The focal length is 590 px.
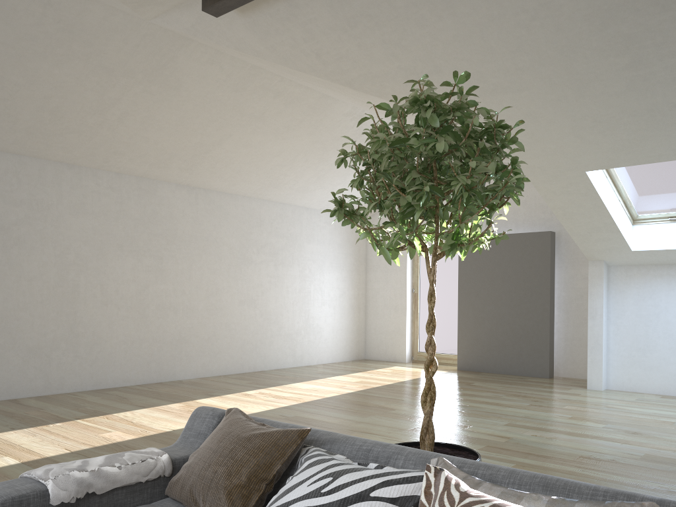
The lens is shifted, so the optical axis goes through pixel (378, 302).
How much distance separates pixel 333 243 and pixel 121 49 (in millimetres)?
5591

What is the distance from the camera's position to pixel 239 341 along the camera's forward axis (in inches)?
359

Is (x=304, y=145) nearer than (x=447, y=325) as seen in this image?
Yes

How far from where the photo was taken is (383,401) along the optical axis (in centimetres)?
676

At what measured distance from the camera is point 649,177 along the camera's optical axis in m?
6.42

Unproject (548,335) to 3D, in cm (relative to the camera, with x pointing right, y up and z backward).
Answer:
(258, -51, -891)

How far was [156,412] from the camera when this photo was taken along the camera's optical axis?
233 inches

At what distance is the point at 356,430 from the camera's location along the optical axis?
5232mm

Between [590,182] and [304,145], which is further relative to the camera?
[304,145]

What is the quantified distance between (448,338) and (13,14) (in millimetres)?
7790

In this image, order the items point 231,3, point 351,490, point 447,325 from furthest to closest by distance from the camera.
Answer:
point 447,325 → point 231,3 → point 351,490

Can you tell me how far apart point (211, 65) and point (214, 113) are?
846mm

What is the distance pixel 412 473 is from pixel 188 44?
17.8 feet

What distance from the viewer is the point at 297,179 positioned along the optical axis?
9.15 metres

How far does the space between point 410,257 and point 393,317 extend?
870 cm

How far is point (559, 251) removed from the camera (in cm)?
913

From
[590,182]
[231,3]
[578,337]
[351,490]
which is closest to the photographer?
[351,490]

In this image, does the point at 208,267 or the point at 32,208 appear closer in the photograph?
the point at 32,208

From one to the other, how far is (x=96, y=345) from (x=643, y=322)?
22.9 feet

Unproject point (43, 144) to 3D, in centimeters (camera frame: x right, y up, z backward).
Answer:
(-377, 178, -659)

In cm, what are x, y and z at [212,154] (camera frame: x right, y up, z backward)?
(-220, 196, -776)

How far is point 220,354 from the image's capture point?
8.83 meters

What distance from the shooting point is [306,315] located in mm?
10256
